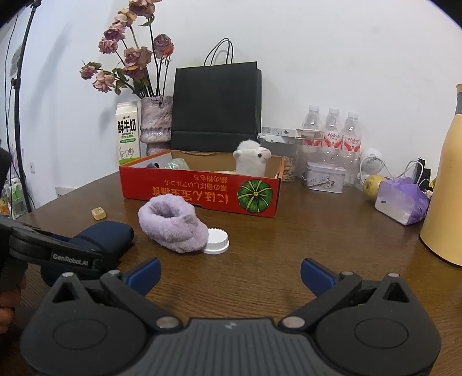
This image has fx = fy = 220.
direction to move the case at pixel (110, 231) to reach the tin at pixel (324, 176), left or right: right
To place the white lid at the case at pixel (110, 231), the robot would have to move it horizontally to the left in the image.
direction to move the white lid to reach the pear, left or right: right
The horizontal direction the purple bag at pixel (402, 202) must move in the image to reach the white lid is left.
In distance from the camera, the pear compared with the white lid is farther.
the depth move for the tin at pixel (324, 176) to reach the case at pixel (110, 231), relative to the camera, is closer
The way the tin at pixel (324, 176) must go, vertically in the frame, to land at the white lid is down.
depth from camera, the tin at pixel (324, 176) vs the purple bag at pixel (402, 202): farther
